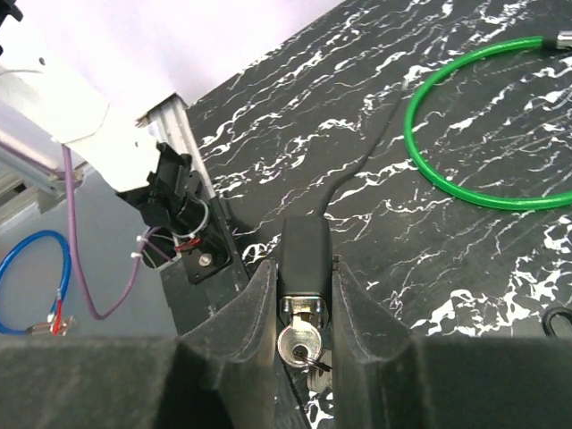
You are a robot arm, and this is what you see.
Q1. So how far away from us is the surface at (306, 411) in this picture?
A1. Seen from the camera, the surface at (306, 411) lies at a depth of 0.410 meters.

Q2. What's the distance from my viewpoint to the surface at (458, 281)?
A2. The camera sees the surface at (458, 281) at a depth of 0.406 meters.

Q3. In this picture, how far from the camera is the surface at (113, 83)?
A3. Looking through the camera, the surface at (113, 83) is about 0.735 meters away.

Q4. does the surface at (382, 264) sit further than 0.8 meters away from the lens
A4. No

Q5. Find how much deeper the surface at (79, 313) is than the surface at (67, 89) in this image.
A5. The depth offset of the surface at (79, 313) relative to the surface at (67, 89) is 0.250 meters.

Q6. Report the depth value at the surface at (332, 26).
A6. The z-distance from the camera to the surface at (332, 26) is 0.703 meters.

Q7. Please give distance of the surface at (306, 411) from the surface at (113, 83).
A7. The segment joining the surface at (306, 411) and the surface at (113, 83) has a length of 0.651 meters.

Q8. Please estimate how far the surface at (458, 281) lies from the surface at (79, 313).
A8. A string stretched from the surface at (458, 281) to the surface at (79, 313) would measure 0.557 meters.

